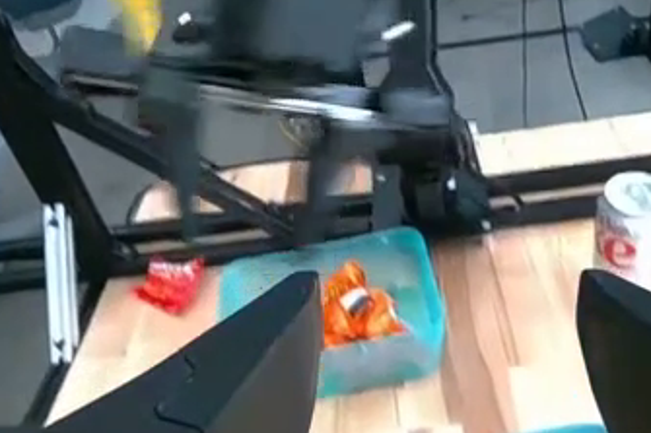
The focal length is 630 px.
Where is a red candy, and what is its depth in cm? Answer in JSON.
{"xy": [168, 288], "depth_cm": 64.1}
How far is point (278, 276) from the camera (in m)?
0.601
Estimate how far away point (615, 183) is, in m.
0.514
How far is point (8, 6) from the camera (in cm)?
268.1
